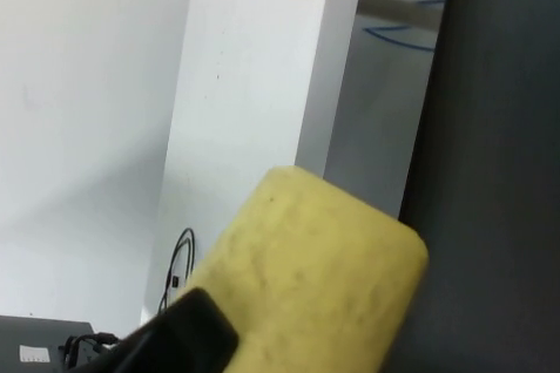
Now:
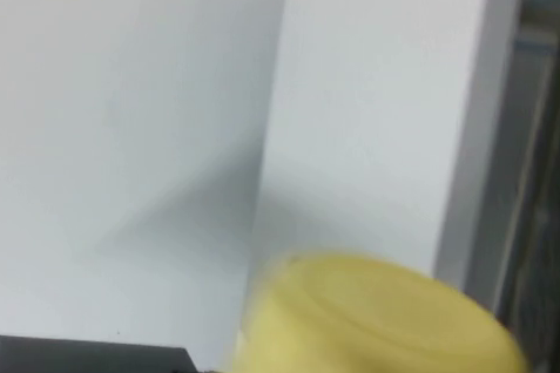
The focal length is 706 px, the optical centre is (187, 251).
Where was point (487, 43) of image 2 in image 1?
[318, 30]
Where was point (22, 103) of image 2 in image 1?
out of view
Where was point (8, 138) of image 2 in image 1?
out of view
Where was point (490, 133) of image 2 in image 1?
[322, 111]
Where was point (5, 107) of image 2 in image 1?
out of view
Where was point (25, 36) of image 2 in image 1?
out of view
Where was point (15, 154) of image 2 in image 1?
out of view
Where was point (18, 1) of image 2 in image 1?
out of view
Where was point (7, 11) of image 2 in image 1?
out of view
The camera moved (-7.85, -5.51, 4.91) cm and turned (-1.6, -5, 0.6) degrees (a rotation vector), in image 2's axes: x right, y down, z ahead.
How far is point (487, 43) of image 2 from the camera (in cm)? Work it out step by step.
Match in image 1: (318, 30)
Lens distortion: small
Corrected for the turn = (318, 30) rotated by (1.6, 5, -0.6) degrees = (382, 2)
Parallax in x = 382 - 487 = -105 px
Pixels from centre = 382 - 187 = 195 px
Depth = (focal length · move right - pixels from centre · move ahead) / parallax = (706 · (-7.85) - 195 · 4.91) / (-105) = (-5542.1 - 957.45) / (-105) = -6499.55 / (-105) = 61.9 cm
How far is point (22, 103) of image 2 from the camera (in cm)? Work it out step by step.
Match in image 1: out of view, so can't triangulate
Estimated depth ≈ 107.5 cm
